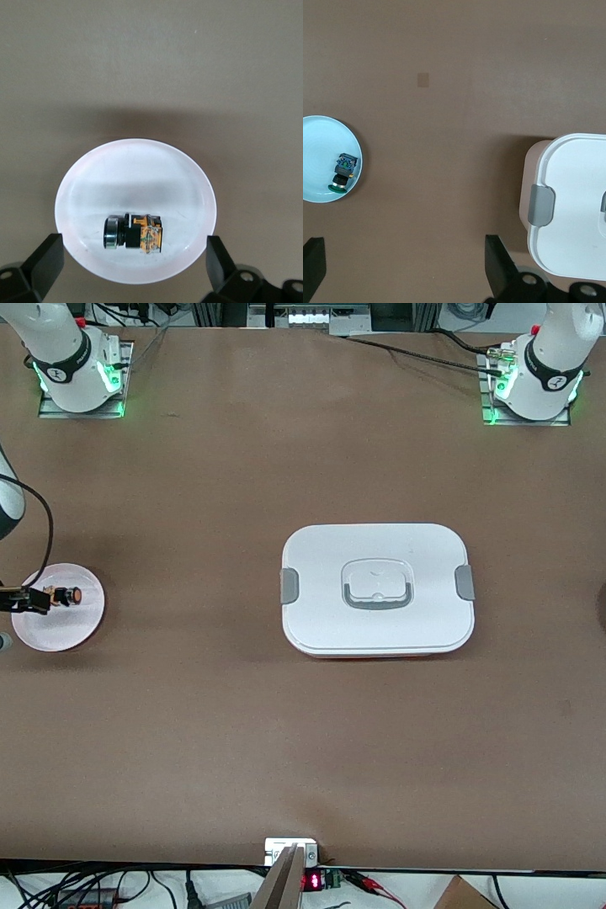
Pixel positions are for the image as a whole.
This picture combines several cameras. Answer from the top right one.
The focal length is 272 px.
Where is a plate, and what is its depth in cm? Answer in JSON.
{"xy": [303, 160], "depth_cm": 58.1}
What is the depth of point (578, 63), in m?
0.558
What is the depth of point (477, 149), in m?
0.576
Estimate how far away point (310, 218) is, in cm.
59.5
